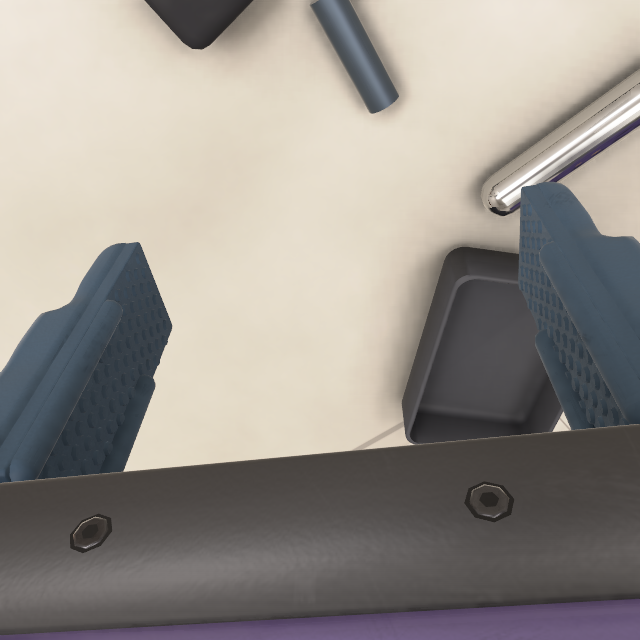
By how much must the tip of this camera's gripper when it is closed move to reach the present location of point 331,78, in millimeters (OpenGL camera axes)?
(3, 101, -128)

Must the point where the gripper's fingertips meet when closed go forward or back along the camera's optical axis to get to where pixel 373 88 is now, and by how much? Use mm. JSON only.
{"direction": "forward", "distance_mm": 116}

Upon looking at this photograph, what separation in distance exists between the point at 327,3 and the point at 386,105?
5.0 cm

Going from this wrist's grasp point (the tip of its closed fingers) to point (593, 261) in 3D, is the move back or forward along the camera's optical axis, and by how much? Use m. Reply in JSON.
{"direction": "back", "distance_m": 0.046}

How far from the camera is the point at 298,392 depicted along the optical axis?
40.1 centimetres

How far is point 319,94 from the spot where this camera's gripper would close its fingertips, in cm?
16.3

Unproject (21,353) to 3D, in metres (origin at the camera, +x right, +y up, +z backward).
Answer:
(-0.059, -0.007, -0.116)

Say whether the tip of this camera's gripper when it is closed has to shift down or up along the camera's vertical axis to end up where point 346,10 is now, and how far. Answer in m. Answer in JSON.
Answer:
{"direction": "up", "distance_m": 0.118}

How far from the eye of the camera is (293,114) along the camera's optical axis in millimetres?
292

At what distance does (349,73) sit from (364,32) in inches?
0.71

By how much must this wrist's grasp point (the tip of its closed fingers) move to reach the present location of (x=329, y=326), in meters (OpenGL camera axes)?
(0.003, -0.019, -0.214)

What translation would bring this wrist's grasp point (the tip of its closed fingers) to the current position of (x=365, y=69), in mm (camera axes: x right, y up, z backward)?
(17, 97, -111)

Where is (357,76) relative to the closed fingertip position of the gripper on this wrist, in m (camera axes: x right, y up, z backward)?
(0.014, 0.096, -0.114)

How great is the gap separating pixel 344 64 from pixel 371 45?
0.014 m

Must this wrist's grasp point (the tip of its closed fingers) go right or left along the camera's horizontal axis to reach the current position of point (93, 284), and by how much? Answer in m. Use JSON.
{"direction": "left", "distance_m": 0.055}

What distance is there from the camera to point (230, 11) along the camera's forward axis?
23.8cm

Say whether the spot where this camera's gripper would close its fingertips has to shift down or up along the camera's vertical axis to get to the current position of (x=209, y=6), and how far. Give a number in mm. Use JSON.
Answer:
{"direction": "up", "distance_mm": 111}

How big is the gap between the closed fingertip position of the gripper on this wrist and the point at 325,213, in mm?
175

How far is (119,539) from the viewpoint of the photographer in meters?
0.064

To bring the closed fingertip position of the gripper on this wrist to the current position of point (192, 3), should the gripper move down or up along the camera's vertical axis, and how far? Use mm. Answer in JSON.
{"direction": "up", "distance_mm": 112}
